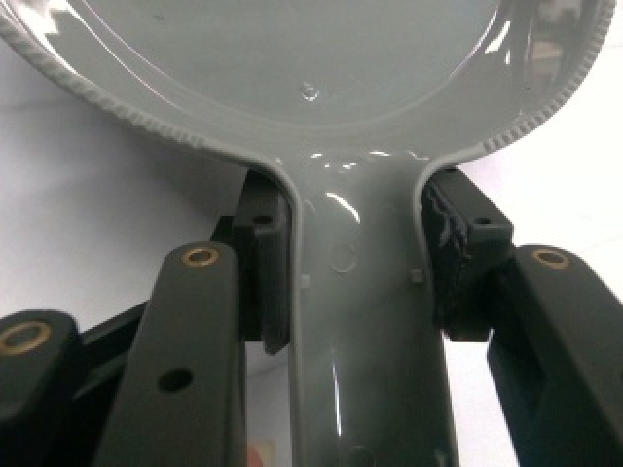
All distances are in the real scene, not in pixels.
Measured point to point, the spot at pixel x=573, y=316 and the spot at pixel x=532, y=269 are 1.2 centimetres apart.
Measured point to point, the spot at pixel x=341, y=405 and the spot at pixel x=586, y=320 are 4.4 centimetres apart.
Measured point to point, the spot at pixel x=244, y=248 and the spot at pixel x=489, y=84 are 8.4 centimetres apart.
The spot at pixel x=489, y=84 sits 11.4 centimetres from the camera.
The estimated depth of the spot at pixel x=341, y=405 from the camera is 7.9 centimetres.
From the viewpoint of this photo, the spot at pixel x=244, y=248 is 7.8 centimetres away.
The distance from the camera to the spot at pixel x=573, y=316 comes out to 6.1 centimetres.
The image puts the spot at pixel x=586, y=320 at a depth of 6.0 centimetres.
